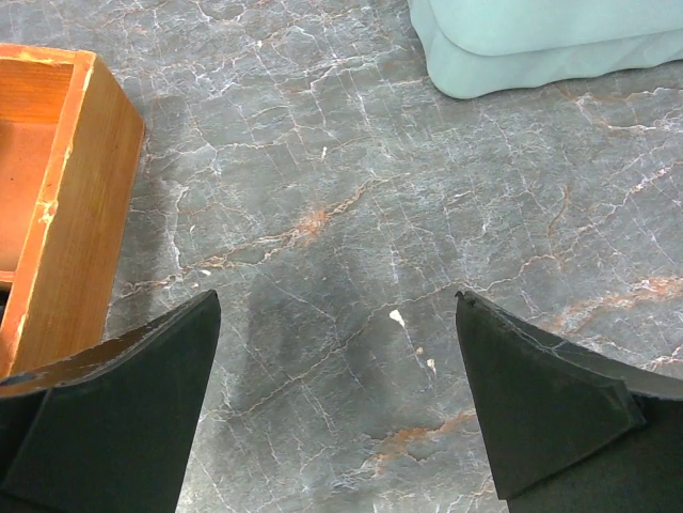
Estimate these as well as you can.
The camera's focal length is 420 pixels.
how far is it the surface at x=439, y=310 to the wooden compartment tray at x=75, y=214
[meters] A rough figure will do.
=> Approx. 0.15 m
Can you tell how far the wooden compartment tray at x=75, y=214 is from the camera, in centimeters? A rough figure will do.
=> Approx. 15 cm
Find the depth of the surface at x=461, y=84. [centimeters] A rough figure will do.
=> Approx. 20 cm
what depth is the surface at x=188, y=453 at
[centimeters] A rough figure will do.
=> Approx. 12 cm
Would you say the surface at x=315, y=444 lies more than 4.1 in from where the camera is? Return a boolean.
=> True
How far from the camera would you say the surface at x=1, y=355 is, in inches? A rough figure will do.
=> Approx. 5 in
